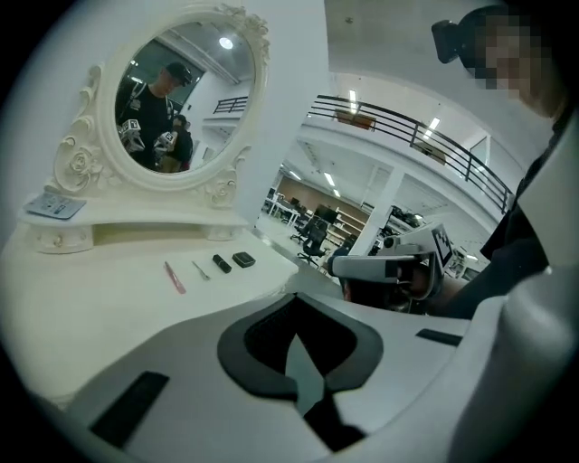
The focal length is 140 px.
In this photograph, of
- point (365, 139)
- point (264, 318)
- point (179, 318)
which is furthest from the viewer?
point (365, 139)

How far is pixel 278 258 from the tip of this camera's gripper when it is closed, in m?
0.55

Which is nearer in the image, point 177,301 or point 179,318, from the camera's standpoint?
point 179,318

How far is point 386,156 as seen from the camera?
2.00 meters

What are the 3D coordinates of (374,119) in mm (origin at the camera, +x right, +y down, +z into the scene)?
(1729, -2303, 2132)

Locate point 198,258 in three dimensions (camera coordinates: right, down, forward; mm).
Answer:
(-291, 89, 378)

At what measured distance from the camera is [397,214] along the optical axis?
2074mm

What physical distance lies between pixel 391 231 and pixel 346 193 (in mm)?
2349

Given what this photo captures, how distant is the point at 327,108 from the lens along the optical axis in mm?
2484

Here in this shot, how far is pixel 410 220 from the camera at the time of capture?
1.98 metres

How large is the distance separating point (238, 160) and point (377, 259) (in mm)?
615

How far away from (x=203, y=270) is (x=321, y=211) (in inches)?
170.12

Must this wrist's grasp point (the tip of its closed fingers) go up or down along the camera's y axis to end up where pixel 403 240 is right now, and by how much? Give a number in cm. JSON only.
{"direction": "up", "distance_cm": 3.9}

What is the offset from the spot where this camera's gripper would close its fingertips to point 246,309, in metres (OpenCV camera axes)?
(-0.037, -0.002, -0.032)

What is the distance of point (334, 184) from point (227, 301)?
443.9cm

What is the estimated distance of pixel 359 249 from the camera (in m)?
2.27

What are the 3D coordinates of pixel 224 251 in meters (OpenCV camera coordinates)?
(-0.251, 0.083, 0.484)

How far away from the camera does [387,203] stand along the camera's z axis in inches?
80.30

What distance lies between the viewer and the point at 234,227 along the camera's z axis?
56.4 centimetres

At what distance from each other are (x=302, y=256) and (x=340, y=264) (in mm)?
3440

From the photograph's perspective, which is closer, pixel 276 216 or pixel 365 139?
pixel 365 139

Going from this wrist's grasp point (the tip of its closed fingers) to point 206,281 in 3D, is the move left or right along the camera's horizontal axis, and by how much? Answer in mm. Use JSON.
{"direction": "left", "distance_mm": 230}

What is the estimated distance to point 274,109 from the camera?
0.53 metres

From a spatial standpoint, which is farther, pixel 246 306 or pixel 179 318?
pixel 179 318

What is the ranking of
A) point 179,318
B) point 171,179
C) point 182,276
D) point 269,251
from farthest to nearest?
point 269,251, point 171,179, point 182,276, point 179,318

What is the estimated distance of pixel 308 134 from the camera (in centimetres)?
261.9

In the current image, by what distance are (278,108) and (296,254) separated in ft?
10.86
